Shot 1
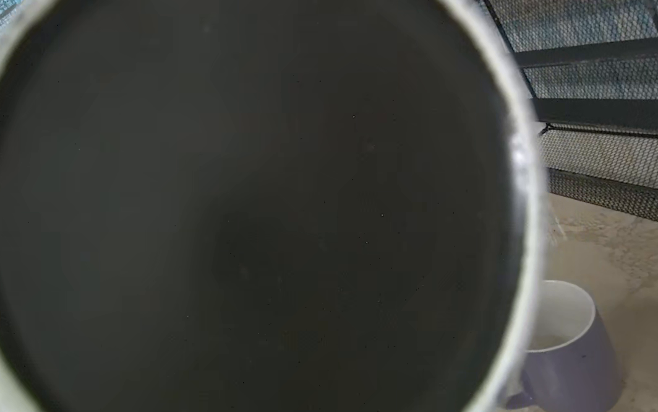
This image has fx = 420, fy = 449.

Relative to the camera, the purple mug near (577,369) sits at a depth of 16 inches.
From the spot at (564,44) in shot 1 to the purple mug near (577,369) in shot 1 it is 16 inches.
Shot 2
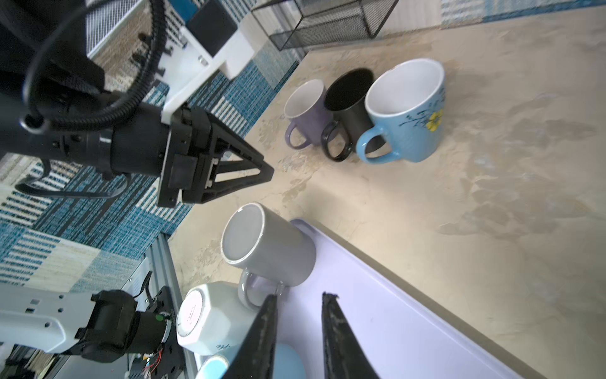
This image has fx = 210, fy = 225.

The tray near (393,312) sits 9 inches from the camera.
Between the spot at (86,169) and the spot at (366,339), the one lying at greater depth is the spot at (86,169).
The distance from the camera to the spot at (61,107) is 5 inches.
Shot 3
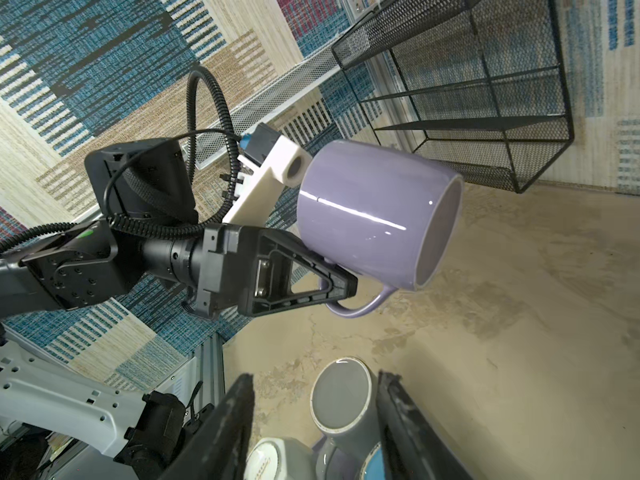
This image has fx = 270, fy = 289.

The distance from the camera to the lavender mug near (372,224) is 6 inches.
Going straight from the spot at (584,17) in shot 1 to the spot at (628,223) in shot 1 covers 10 inches.
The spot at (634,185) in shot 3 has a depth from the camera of 16 inches.
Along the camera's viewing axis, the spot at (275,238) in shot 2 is 10 inches out.
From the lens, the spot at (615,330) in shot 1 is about 19 inches away.
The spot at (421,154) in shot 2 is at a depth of 11 inches.
